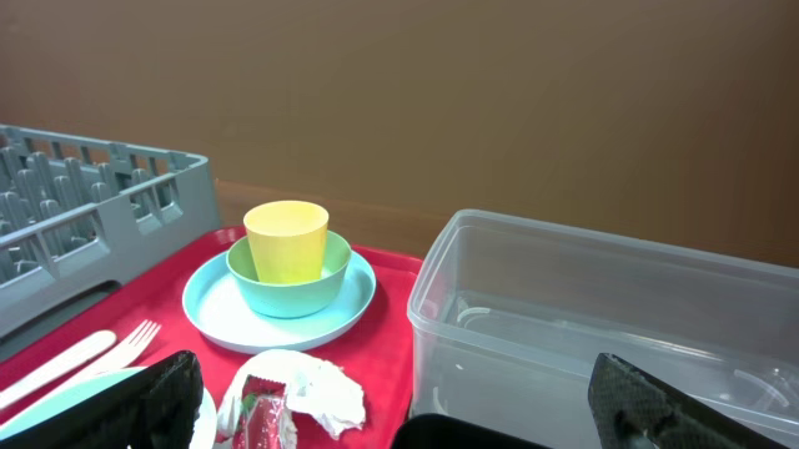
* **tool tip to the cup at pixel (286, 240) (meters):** 0.27
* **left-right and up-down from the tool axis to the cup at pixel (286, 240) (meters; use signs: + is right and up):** [-0.10, -0.09]
